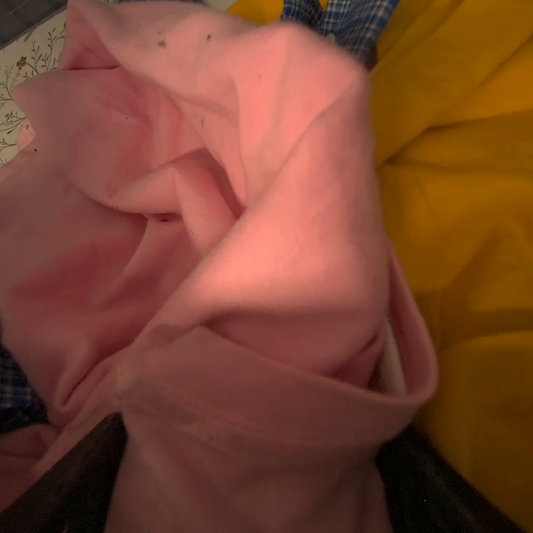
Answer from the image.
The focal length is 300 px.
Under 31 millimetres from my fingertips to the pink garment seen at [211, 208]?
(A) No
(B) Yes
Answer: A
